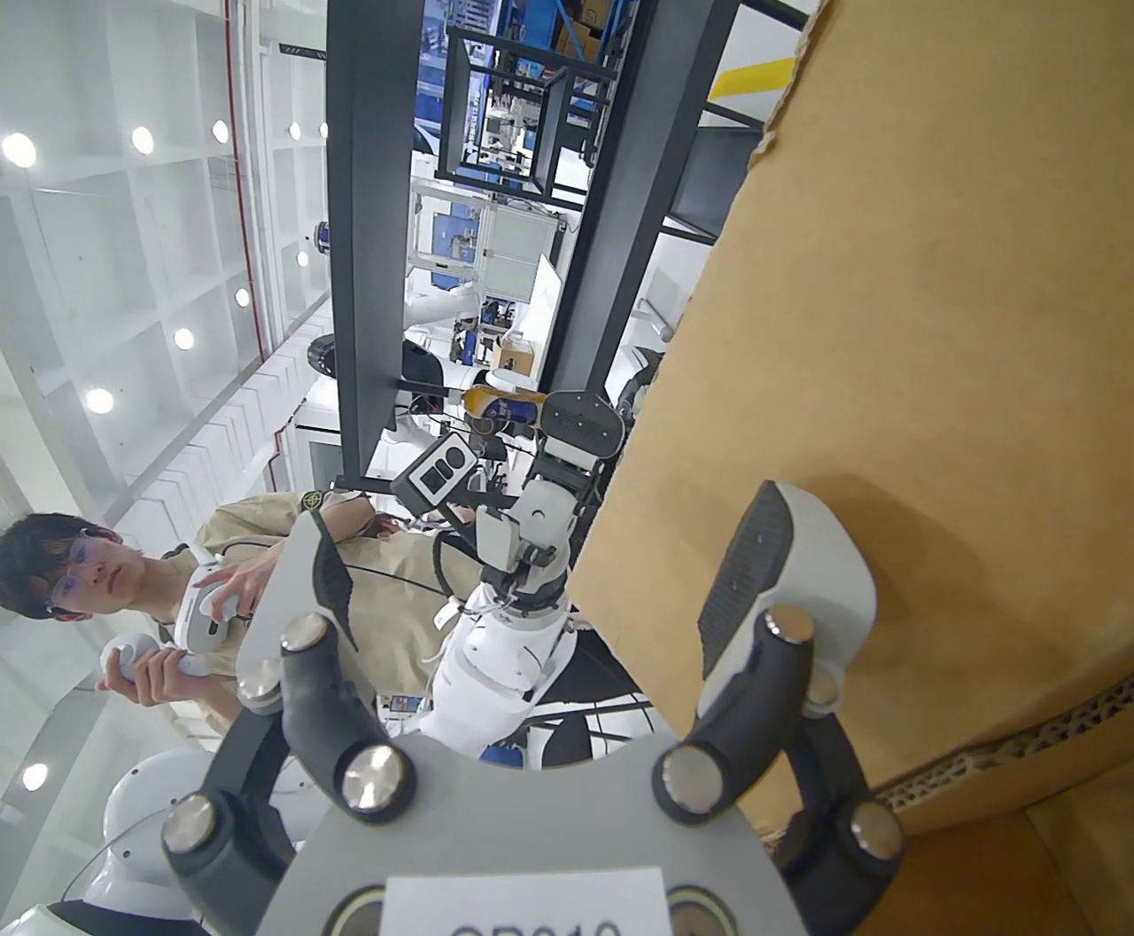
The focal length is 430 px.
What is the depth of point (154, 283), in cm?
373.8
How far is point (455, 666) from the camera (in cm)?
43.2
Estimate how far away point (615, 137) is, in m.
0.61
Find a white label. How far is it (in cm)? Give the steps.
Location: (588, 901)
Opposite edges: (384, 901), (666, 901)
Apparent span = 666 - 384 = 282 px
Real span ≈ 3.4 cm
Depth = focal length · real span / apparent span = 430 · 3.4 / 282 = 5.2 cm
